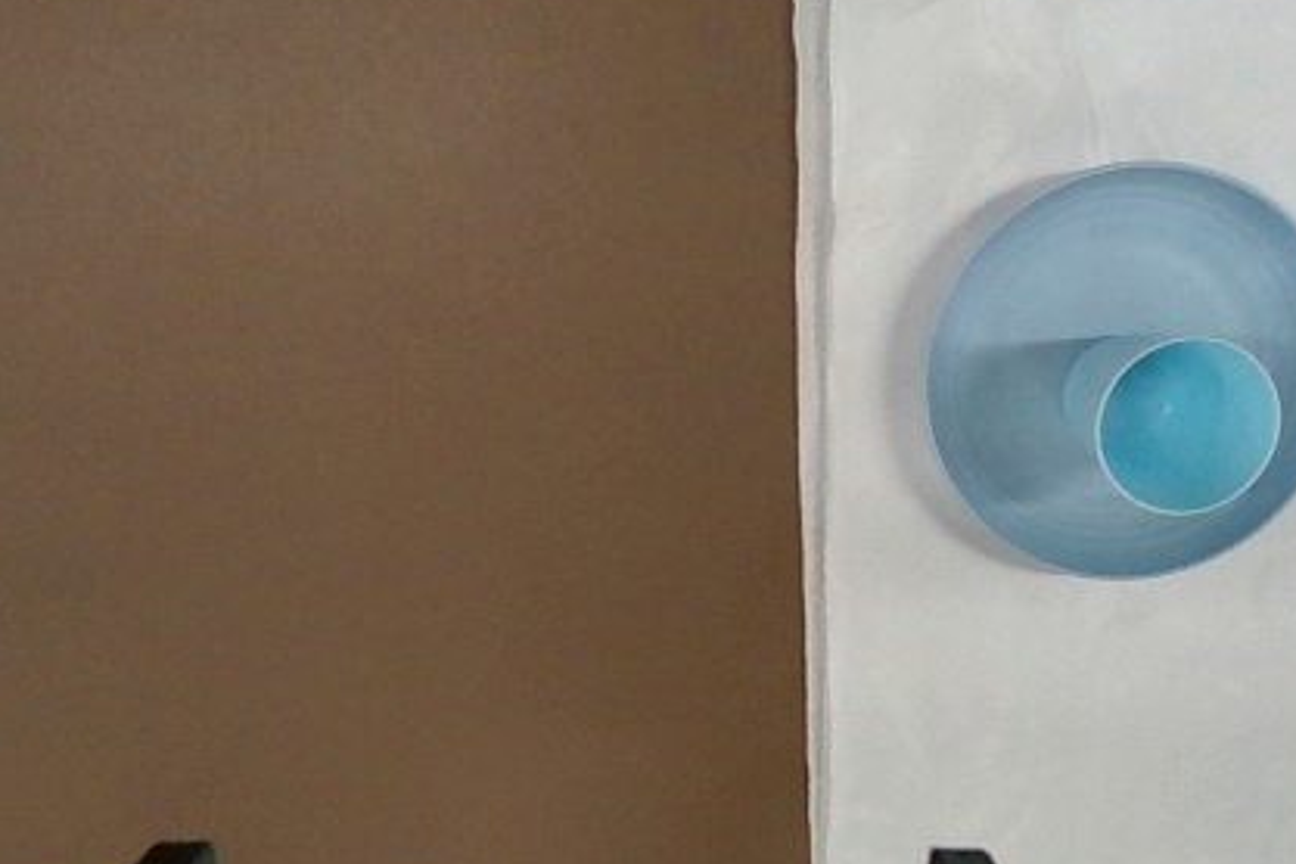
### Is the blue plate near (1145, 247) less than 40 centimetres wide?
Yes.

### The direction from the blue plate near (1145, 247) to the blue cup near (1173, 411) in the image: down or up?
down

